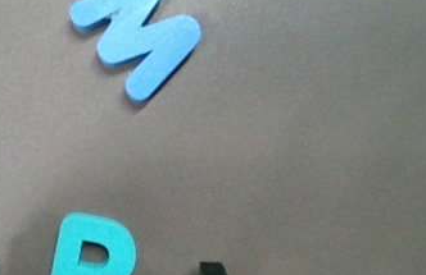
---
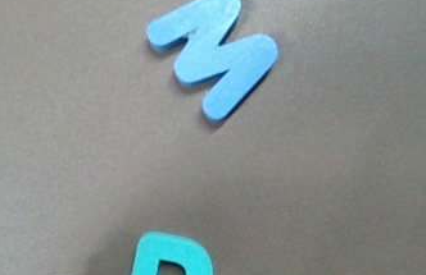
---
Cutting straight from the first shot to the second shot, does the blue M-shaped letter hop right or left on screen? right
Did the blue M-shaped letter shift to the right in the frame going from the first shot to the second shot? yes
